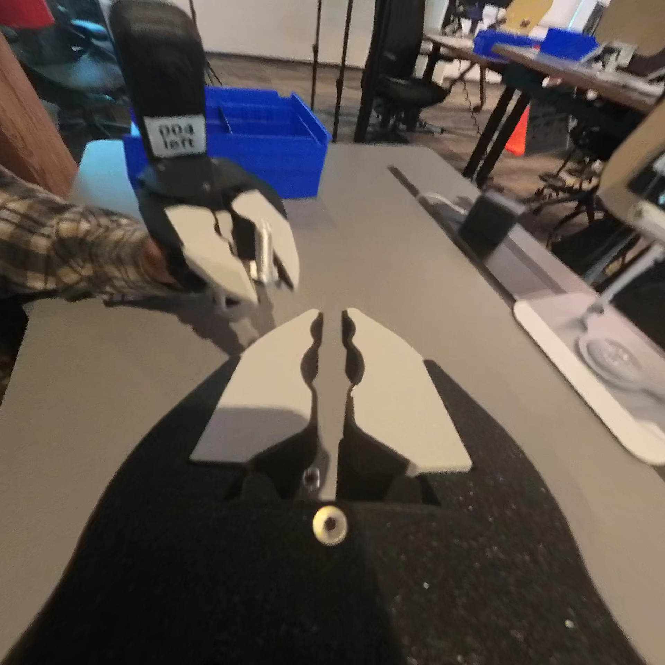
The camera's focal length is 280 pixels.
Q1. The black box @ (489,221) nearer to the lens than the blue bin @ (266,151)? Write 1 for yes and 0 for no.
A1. 0

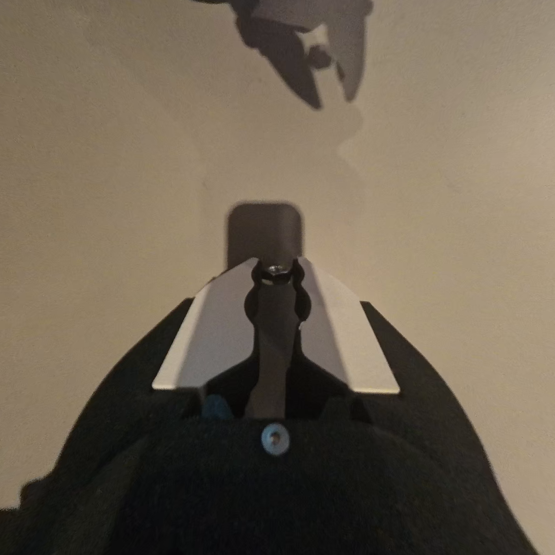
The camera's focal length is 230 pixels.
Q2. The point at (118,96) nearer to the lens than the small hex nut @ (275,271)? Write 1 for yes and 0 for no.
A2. 0

